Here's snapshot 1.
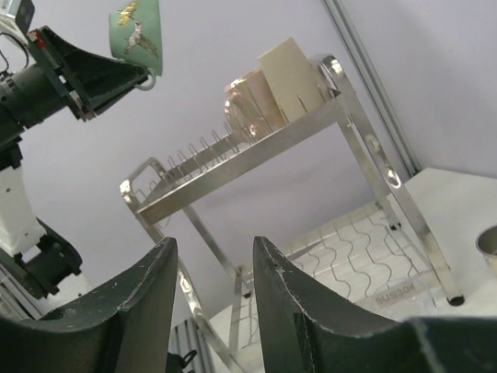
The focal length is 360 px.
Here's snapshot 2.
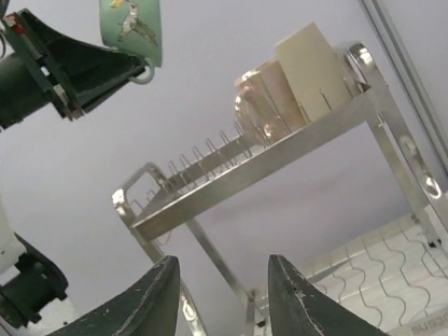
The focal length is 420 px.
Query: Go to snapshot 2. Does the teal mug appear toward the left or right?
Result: left
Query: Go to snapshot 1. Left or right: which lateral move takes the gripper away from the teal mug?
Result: right
